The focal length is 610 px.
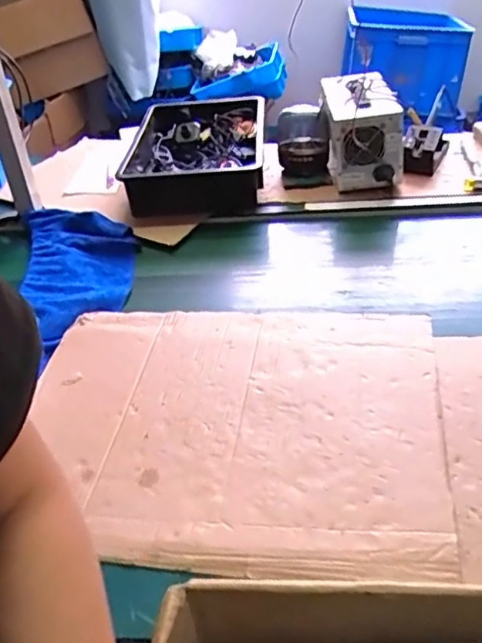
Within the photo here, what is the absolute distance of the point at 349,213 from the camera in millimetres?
1057

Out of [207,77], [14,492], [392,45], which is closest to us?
[14,492]

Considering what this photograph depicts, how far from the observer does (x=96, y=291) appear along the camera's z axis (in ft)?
3.071

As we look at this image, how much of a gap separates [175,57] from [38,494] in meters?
2.034

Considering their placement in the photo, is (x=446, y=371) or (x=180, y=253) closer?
(x=446, y=371)

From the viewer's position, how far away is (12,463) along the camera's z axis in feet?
1.135

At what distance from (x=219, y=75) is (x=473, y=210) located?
1341 millimetres

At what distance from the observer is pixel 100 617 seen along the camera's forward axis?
339 millimetres

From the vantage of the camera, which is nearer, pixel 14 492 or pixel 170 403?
pixel 14 492

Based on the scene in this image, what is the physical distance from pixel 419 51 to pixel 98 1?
38.57 inches

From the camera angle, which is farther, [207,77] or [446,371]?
[207,77]

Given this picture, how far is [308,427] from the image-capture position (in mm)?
718

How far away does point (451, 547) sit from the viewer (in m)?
0.585

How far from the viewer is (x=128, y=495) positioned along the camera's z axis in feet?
2.219

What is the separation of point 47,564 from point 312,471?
384 millimetres

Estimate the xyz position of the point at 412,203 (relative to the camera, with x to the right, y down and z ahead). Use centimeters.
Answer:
(30.0, -20.6, 104.5)

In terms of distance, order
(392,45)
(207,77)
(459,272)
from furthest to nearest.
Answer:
(207,77) > (392,45) > (459,272)

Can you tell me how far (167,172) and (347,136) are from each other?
32.8 cm

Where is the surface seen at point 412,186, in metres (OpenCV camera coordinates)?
(0.306, -0.240, 1.061)

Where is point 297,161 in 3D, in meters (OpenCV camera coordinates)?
(0.106, -0.300, 1.114)

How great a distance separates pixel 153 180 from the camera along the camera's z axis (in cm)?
105.1

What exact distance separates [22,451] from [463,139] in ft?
3.405

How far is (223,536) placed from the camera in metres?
0.631
